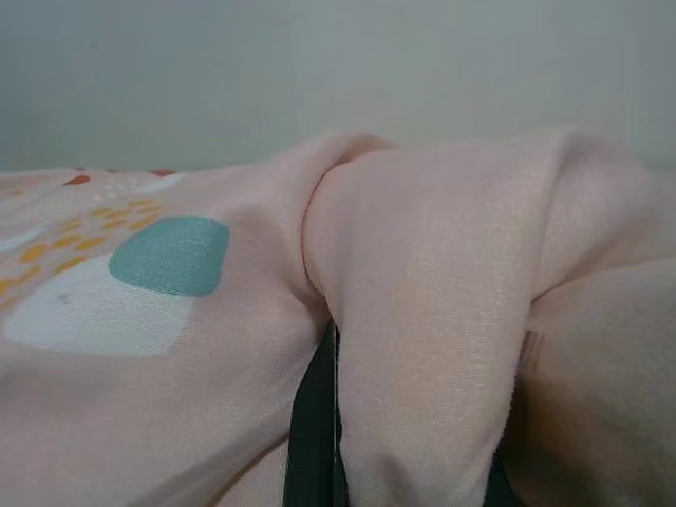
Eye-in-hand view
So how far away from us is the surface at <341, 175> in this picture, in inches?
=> 4.4
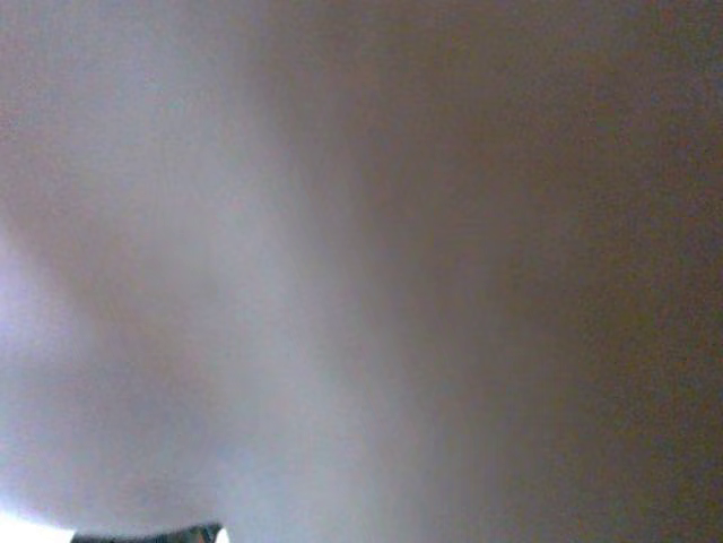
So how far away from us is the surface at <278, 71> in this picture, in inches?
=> 4.2
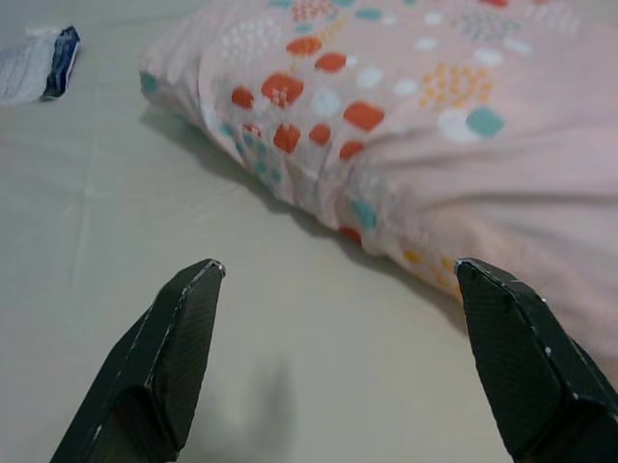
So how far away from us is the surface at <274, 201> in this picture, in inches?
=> 16.9
